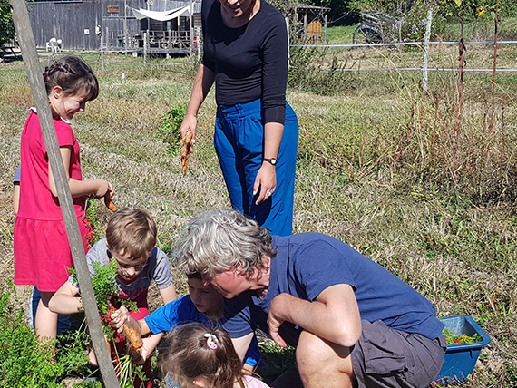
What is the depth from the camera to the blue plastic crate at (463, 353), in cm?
273.4
